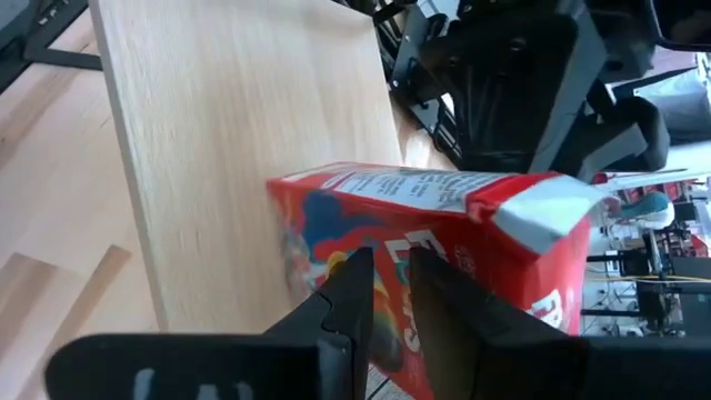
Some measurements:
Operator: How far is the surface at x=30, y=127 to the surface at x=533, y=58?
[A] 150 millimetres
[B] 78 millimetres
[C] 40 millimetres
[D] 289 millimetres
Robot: D
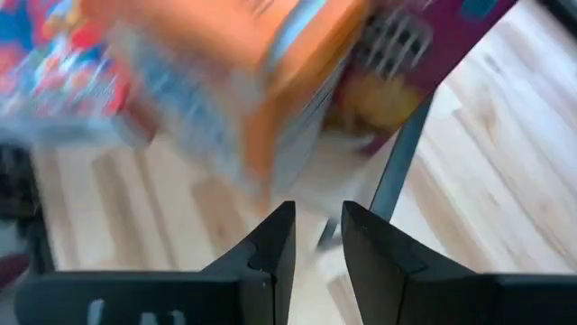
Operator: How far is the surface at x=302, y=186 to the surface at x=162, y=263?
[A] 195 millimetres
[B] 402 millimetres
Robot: A
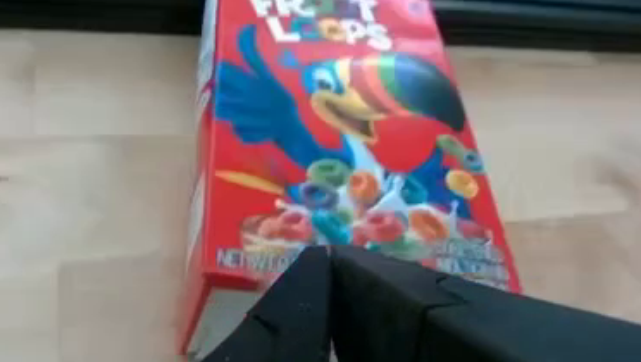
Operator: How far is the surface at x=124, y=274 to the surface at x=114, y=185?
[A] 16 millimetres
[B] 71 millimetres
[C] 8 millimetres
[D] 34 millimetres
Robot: D
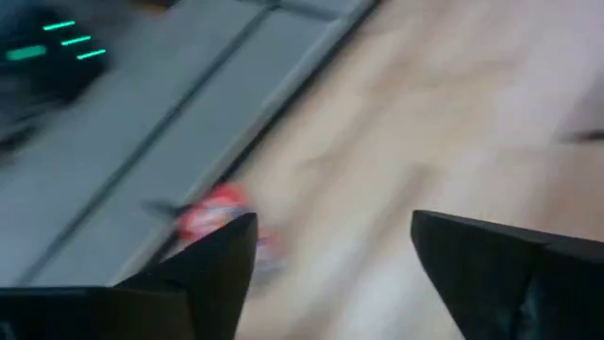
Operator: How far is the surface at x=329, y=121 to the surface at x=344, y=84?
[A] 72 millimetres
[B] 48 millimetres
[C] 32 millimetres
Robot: A
